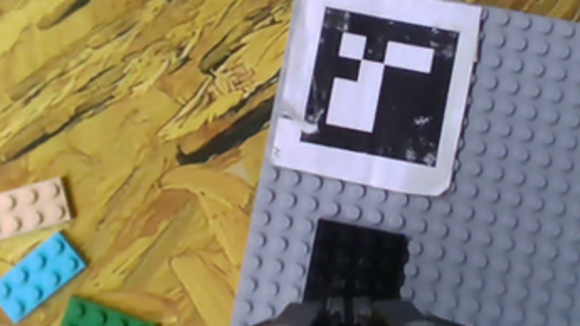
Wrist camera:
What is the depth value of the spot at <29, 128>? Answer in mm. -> About 286 mm.
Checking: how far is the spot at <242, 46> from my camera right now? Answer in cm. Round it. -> About 28 cm.
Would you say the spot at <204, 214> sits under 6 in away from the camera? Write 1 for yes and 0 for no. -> 0
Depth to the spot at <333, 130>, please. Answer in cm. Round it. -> About 27 cm.
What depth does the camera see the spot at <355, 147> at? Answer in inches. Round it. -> About 11 in.
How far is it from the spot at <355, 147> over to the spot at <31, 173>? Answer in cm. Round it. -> About 12 cm.
